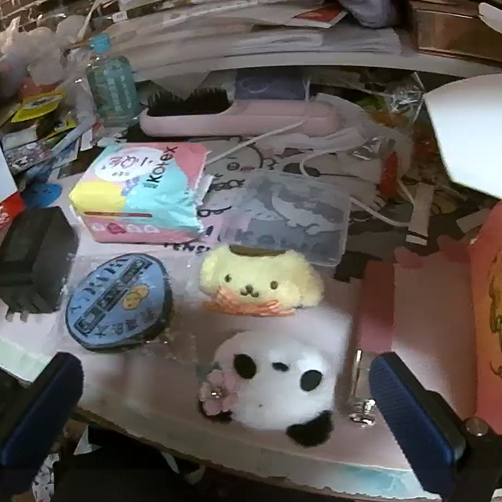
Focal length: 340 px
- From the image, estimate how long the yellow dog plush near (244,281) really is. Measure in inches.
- 2.7 in.
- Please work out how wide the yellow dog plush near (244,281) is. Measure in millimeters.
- 35 mm.
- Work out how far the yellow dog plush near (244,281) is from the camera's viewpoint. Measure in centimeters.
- 18.1 cm.
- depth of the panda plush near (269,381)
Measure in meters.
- 0.137 m.
